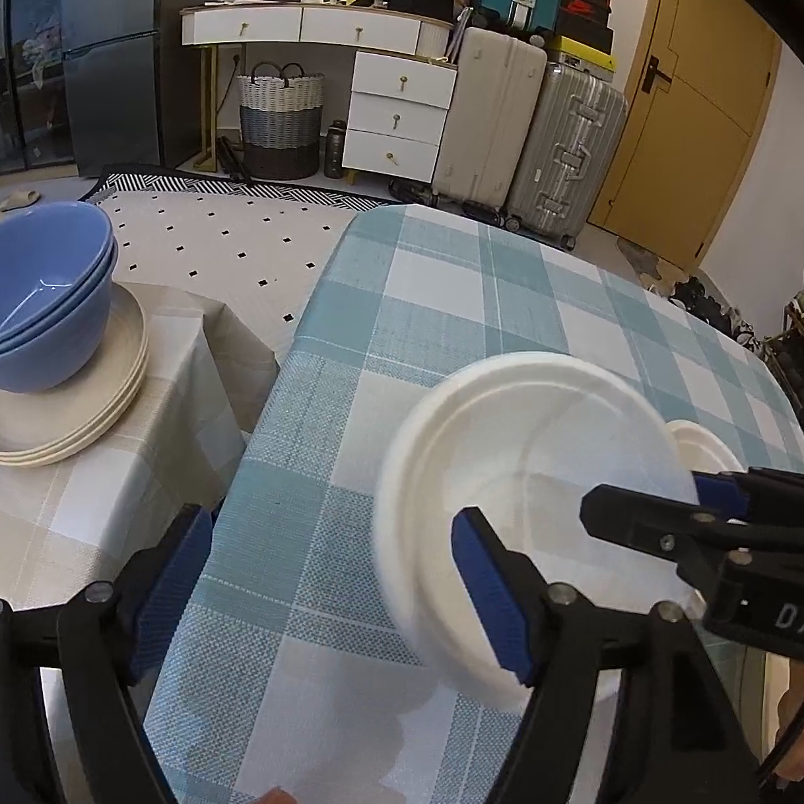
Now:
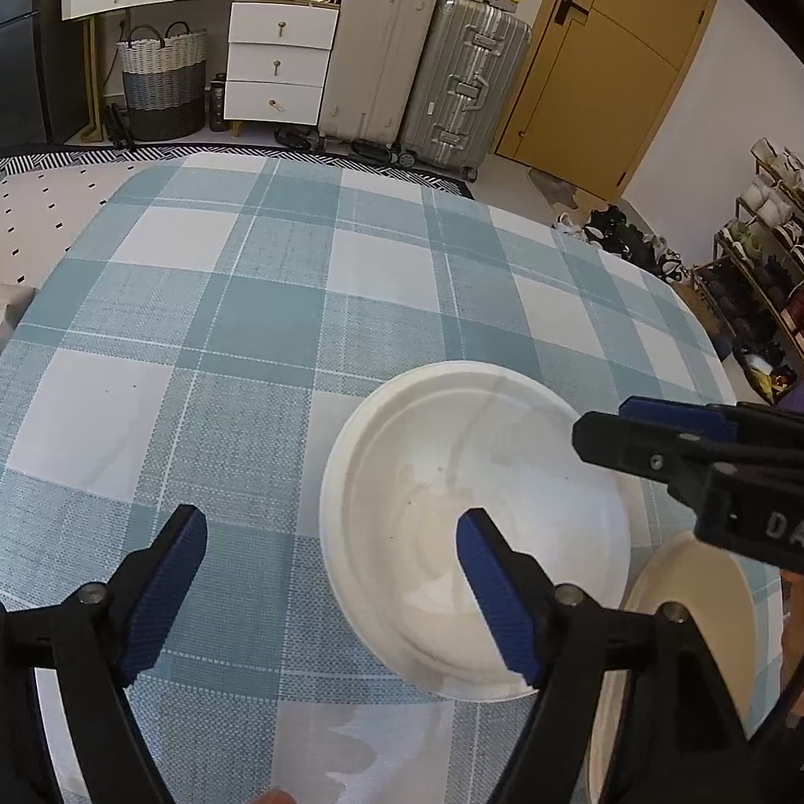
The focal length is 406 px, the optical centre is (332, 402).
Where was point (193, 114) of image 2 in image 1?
[309, 158]
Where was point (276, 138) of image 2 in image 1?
[390, 191]
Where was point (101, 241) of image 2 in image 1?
[362, 273]
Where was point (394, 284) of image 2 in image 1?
[609, 355]
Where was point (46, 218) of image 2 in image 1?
[165, 239]
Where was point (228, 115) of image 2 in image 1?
[345, 163]
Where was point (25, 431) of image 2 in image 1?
[346, 448]
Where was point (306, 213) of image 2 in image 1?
[530, 282]
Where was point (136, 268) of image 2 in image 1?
[414, 307]
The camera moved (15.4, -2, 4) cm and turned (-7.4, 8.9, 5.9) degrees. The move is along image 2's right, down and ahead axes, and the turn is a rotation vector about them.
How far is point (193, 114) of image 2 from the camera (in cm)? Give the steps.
Match in image 1: (309, 158)
Lens distortion: too large to triangulate
Depth: about 144.4 cm
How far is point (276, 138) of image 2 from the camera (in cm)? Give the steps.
Match in image 1: (390, 191)
Lens distortion: too large to triangulate
Depth: about 151.5 cm
